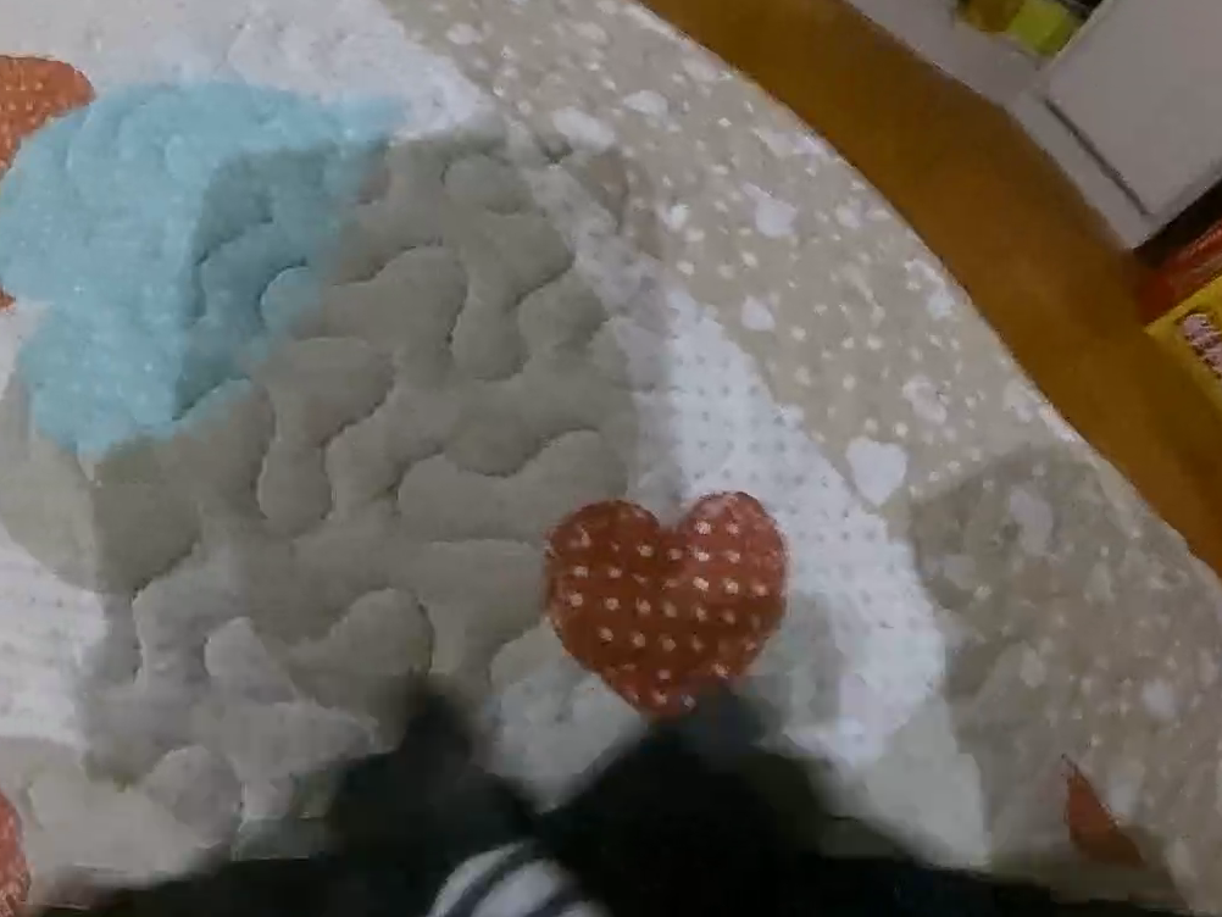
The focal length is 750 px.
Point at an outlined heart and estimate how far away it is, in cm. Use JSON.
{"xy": [666, 613], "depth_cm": 12.9}
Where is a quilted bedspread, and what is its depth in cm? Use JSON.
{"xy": [185, 288], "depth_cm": 12.7}
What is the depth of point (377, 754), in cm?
11.5
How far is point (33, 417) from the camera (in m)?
0.117
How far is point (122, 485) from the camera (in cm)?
11.7
